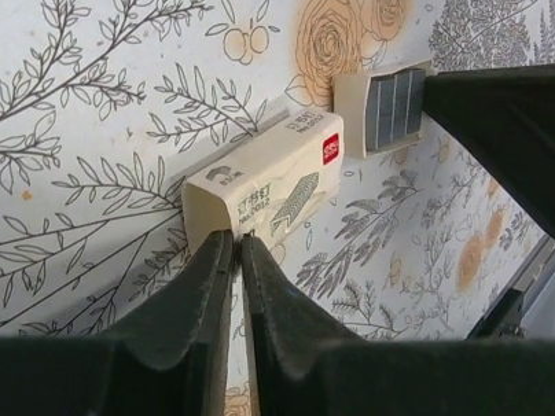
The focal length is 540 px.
From where the picture was taken, the surface at (x=366, y=199) is about 9.2 inches away.
In this photo, of the surface at (x=458, y=124) and the surface at (x=191, y=159), the more distant one is the surface at (x=458, y=124).
Between the surface at (x=161, y=45) and the surface at (x=467, y=36), the one that lies farther from the camera is the surface at (x=467, y=36).
Of the surface at (x=296, y=268) and the surface at (x=539, y=289), the lower depth value goes to the surface at (x=296, y=268).
In the real scene, the surface at (x=467, y=36) and the surface at (x=296, y=268) are separated by 6.2 inches, point to point.
